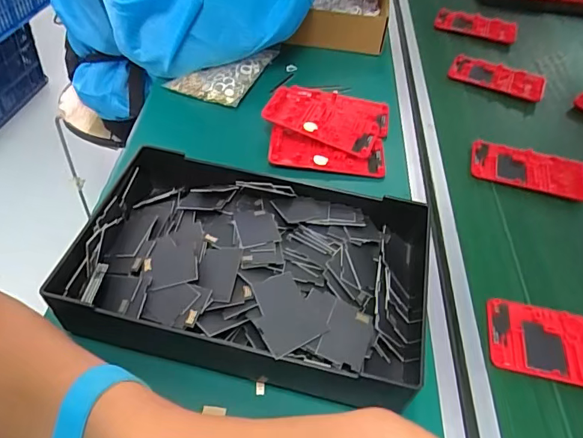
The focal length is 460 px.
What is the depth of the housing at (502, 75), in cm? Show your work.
Edges: (451, 64), (544, 91)
Real span: about 13.4 cm
Span in the image = sqrt((544 - 451)^2 + (91 - 64)^2) = 97 px
Depth = focal length * real span / span in the image = 460 * 13.4 / 97 = 63.5 cm
